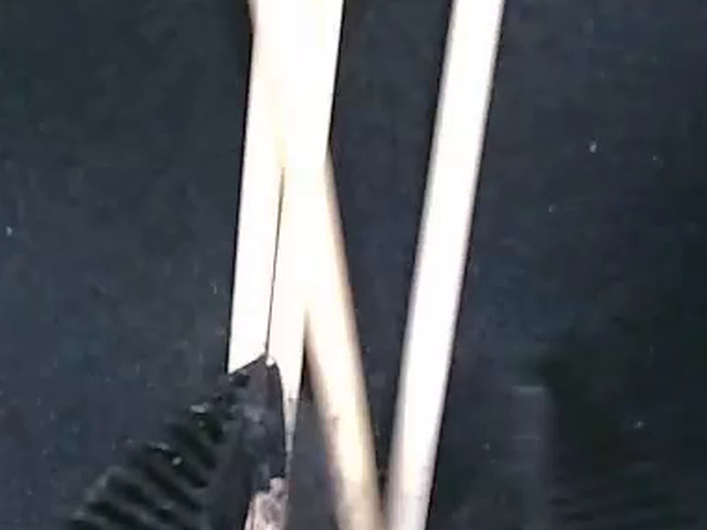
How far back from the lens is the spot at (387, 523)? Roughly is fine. 15 centimetres
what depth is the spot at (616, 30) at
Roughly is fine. 12 centimetres
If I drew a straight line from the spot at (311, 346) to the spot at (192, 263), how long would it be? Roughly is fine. 2 centimetres
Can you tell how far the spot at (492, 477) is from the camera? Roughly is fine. 14 centimetres
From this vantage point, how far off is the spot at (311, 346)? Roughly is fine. 13 centimetres
